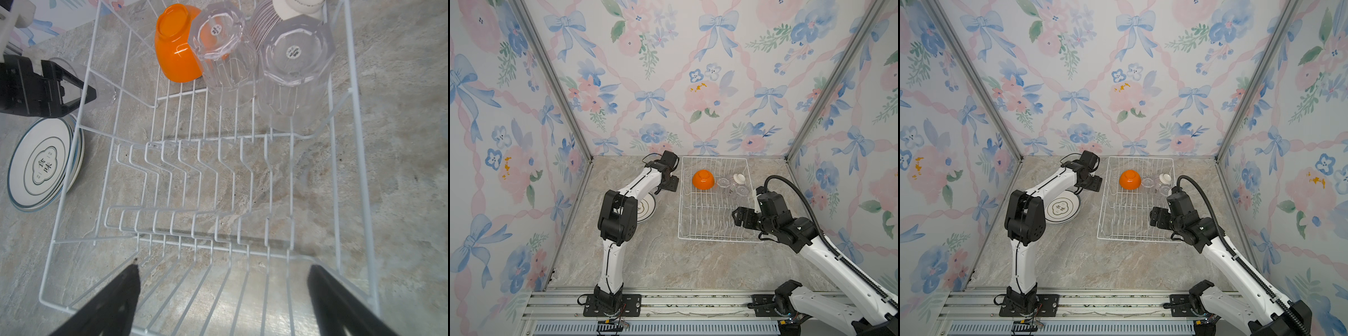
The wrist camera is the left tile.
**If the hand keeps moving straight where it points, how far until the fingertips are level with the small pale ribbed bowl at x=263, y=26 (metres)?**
0.230 metres

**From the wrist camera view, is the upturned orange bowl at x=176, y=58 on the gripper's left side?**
Yes

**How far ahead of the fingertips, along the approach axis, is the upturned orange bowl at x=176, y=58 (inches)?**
10.7 inches

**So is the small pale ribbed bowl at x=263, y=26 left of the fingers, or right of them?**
Right

